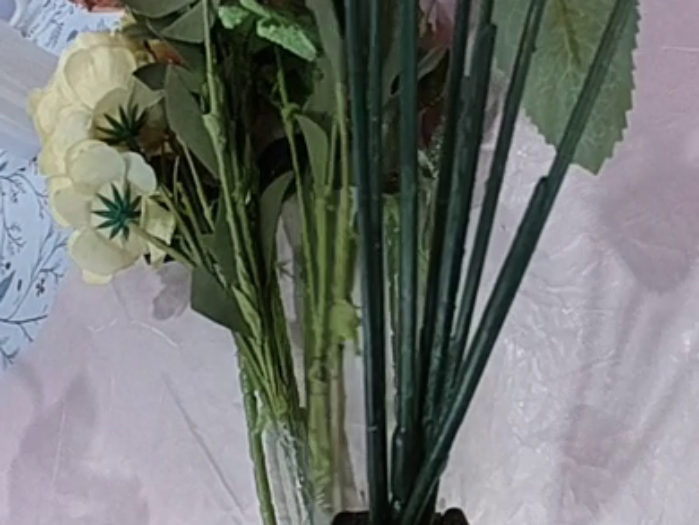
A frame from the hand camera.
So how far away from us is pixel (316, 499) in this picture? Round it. 0.18 meters
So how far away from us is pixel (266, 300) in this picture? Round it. 0.19 meters
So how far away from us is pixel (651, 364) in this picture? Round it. 0.15 meters
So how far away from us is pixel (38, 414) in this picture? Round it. 0.31 meters
